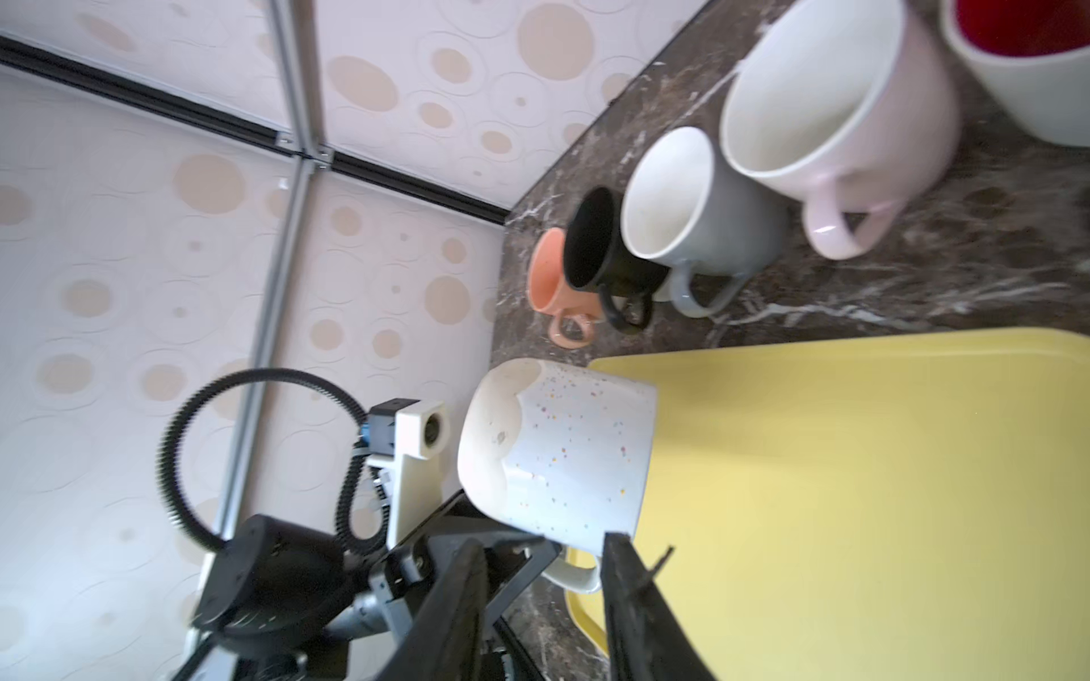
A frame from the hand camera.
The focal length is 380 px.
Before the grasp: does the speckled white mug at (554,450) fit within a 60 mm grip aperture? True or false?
False
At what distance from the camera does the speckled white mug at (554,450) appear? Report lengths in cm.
18.1 cm
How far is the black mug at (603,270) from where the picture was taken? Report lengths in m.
0.310 m
